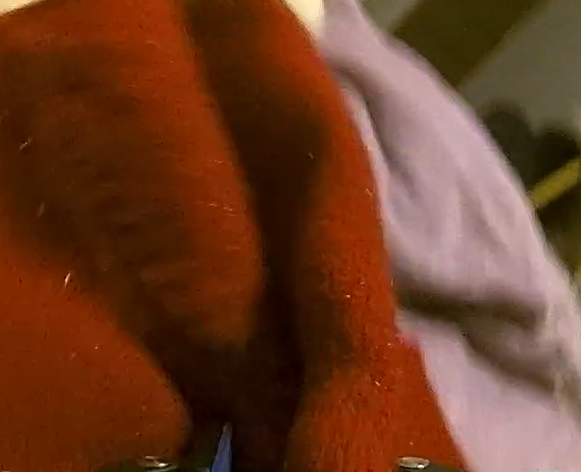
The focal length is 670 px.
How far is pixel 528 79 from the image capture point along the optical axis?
2803 mm

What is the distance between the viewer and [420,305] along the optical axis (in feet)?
1.863

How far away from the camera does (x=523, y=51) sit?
9.564 feet

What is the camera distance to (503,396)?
559 mm

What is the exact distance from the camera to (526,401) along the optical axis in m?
0.585

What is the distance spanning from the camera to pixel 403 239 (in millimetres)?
531

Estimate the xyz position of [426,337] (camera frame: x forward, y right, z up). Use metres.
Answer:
(0.535, 0.111, -0.082)

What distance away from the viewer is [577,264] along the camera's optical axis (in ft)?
7.113

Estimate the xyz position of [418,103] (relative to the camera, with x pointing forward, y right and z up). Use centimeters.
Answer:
(59.6, 11.6, 12.1)

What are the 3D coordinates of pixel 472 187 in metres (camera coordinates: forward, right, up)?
(0.579, 0.161, 0.044)

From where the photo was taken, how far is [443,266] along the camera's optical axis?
0.539 m

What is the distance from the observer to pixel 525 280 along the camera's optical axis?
0.563m
